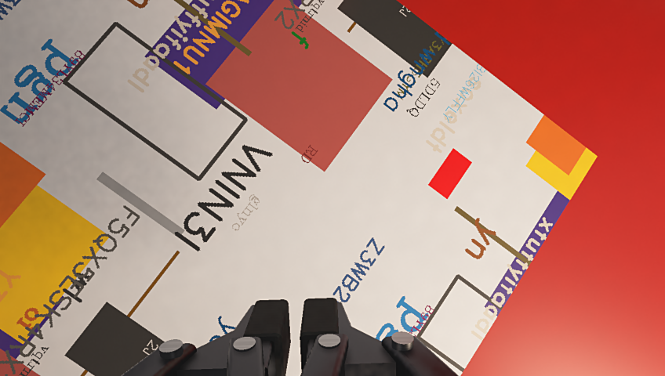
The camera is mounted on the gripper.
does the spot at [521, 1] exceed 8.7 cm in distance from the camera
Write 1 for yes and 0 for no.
1

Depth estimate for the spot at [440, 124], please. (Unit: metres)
That's 0.163 m.

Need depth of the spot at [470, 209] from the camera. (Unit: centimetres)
Close to 16.2 cm.

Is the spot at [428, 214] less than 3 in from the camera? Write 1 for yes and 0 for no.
0

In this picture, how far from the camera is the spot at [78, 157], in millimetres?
Roughly 145 mm from the viewpoint.

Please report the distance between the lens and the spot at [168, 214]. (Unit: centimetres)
Close to 14.7 cm.

